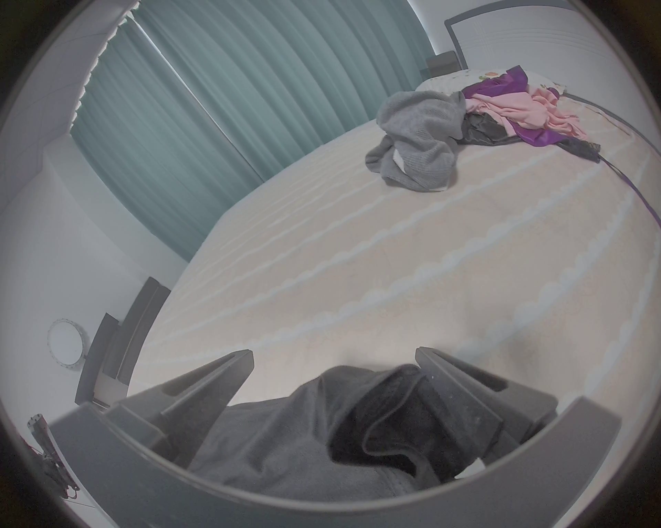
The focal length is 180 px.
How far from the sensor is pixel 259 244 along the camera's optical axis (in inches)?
15.69

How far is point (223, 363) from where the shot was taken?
6.8cm

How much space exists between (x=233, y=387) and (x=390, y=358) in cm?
11.0

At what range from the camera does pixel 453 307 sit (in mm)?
122

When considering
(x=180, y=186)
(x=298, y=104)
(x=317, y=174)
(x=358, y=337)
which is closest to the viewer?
(x=358, y=337)

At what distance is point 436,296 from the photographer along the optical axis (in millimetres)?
135

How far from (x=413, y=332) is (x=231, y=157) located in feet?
5.617

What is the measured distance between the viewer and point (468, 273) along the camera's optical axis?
0.131 metres

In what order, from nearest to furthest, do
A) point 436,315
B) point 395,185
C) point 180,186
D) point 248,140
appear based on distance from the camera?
point 436,315 < point 395,185 < point 248,140 < point 180,186

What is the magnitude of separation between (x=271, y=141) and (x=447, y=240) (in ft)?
4.929

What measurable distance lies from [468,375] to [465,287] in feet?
0.312

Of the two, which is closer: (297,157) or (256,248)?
(256,248)

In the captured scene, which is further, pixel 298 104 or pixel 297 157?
pixel 297 157

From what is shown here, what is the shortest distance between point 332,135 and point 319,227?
4.169 feet

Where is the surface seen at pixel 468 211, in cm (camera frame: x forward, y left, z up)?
(16.6, -15.6, 6.0)

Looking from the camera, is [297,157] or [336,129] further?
[297,157]

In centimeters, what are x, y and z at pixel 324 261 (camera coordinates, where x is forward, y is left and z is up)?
(24.0, 0.7, 0.4)

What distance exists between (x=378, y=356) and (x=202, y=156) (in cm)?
185.8

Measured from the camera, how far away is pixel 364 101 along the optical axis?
3.295 feet

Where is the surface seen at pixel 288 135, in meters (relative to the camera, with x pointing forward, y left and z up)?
(1.167, 0.318, 0.982)

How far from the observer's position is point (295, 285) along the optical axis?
0.780ft

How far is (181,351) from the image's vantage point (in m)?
0.296

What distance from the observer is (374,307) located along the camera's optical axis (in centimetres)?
16.0
